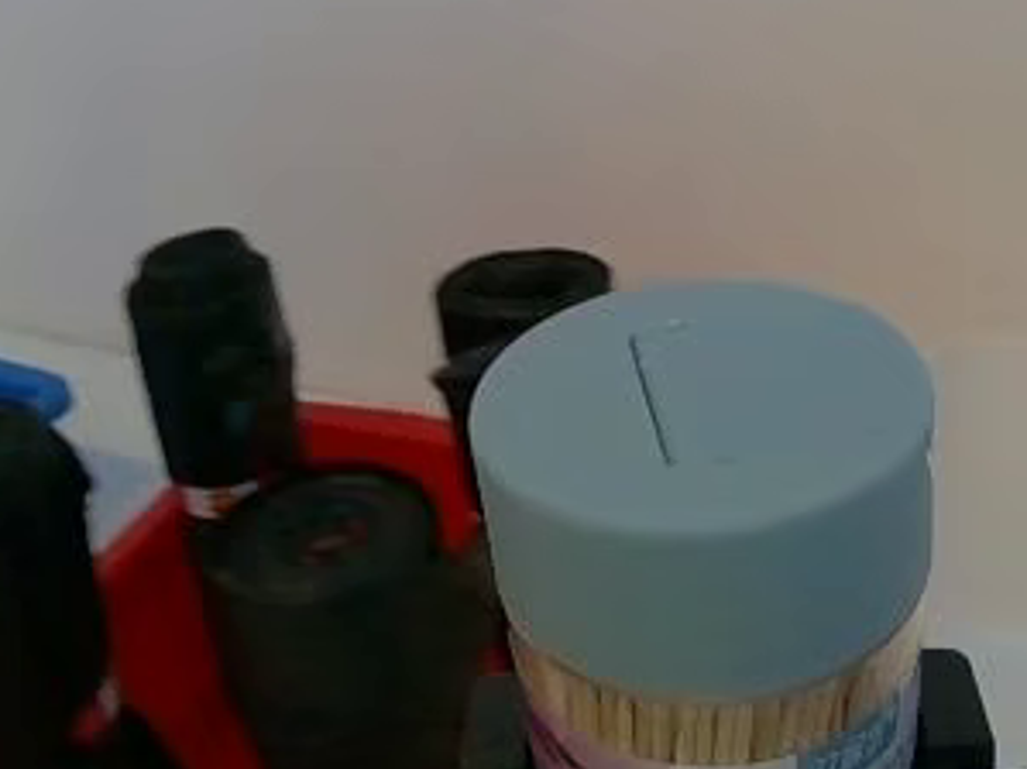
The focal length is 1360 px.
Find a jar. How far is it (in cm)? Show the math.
Location: (702, 454)
Opposite edges: (515, 654), (915, 619)
Apparent size = √((915 - 515)² + (654 - 619)²) = 402 px
Actual size ≈ 4.0 cm
Distance = focal length × actual size / apparent size = 1360 × 4.0 / 402 = 13.5 cm
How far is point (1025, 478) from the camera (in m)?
0.44
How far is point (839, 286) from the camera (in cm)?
50.1
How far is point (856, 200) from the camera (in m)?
0.48
